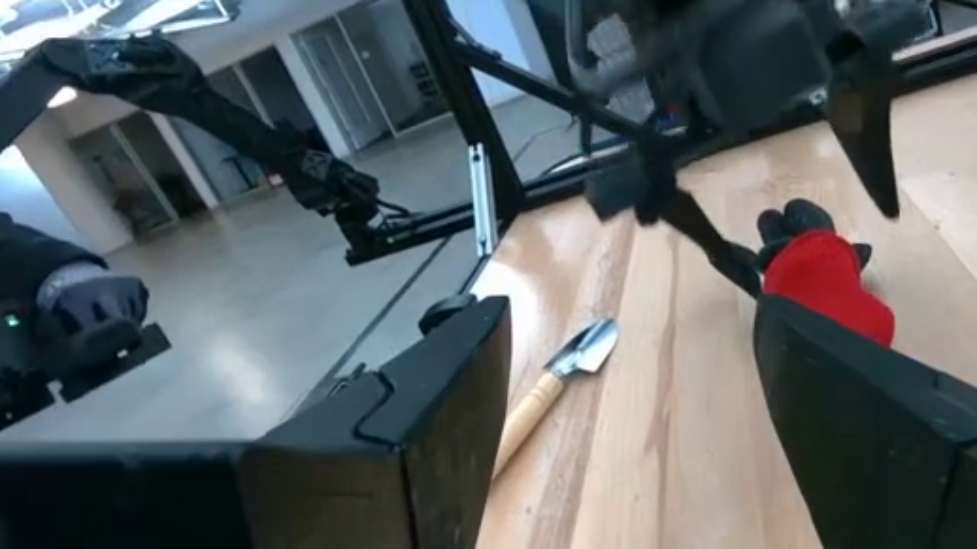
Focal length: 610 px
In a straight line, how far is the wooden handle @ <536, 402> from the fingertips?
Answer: The wooden handle @ <536, 402> sits 31 centimetres from the gripper's fingertips.
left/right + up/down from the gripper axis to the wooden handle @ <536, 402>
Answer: The alignment correction needed for the wooden handle @ <536, 402> in the tool frame is 3 centimetres to the left and 20 centimetres down.
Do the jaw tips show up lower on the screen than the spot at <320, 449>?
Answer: No.
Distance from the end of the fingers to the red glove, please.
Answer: Measured at the fingertips, my distance to the red glove is 25 centimetres.
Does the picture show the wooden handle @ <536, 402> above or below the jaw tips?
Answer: The wooden handle @ <536, 402> appears below the jaw tips in the picture.
